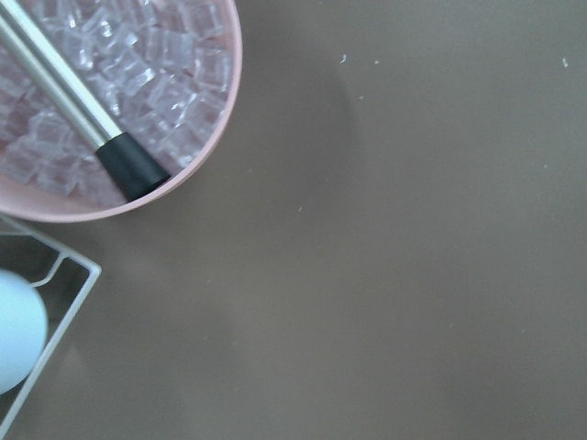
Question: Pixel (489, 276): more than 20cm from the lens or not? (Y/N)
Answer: Y

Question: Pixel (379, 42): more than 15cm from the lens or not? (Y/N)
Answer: Y

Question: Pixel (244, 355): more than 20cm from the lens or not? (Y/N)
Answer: Y

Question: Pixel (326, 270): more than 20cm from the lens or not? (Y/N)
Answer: Y

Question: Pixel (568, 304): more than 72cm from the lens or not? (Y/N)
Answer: N

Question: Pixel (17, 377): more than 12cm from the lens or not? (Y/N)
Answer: Y

